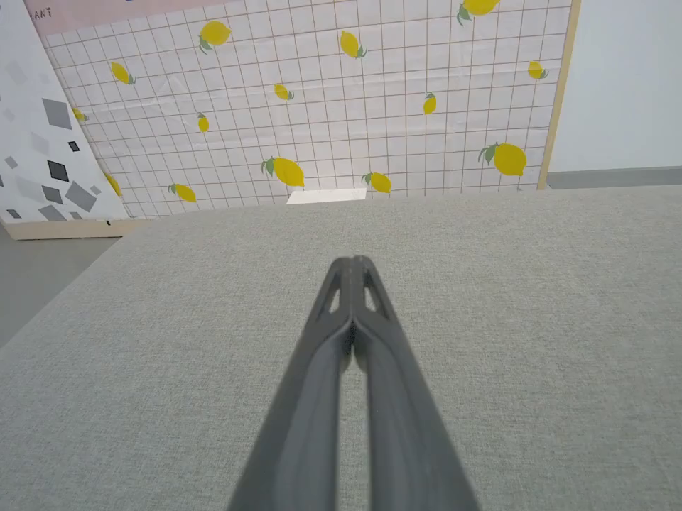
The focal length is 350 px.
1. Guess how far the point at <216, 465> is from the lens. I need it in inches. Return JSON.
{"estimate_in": 8.4}
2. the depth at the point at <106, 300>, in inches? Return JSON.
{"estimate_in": 14.3}
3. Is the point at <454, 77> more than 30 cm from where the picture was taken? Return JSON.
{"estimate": true}
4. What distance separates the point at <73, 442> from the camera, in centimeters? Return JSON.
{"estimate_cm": 23.6}
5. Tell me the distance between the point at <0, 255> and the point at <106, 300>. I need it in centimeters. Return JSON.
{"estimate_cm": 141.5}
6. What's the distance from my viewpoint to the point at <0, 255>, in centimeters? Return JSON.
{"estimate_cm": 128.4}
